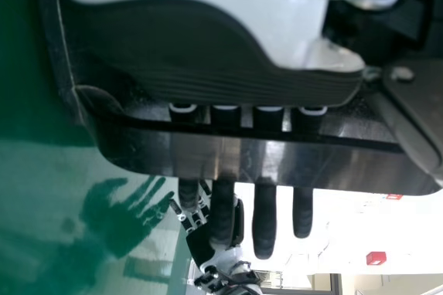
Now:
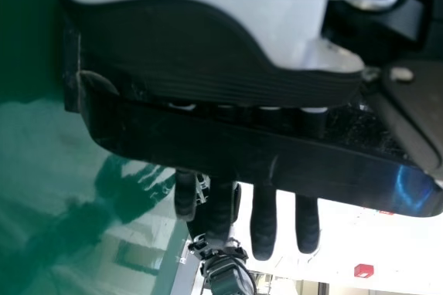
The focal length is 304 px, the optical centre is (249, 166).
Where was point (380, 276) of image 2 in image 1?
[393, 261]
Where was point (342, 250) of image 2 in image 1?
[352, 240]
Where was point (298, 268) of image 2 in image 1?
[309, 263]
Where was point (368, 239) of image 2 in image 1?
[377, 226]
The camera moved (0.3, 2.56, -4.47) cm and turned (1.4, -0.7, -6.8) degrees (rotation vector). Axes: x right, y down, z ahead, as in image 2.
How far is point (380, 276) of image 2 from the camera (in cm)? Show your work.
Same point in image 1: (393, 261)
Lens distortion: too large to triangulate
Estimated depth ≈ 123.9 cm
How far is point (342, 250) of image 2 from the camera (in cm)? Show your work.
Same point in image 1: (352, 240)
Lens distortion: too large to triangulate
Estimated depth ≈ 116.0 cm
